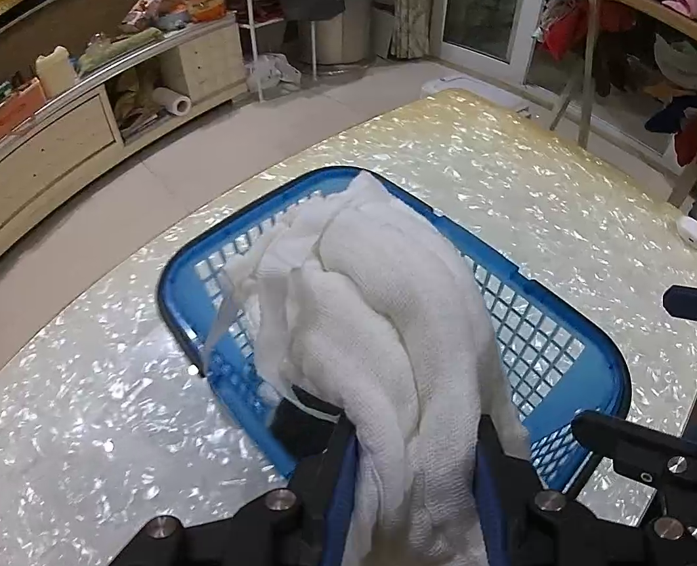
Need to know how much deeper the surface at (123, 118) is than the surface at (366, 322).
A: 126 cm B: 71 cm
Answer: A
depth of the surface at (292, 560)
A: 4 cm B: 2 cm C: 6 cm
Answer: C
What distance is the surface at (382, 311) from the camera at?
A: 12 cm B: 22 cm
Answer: A
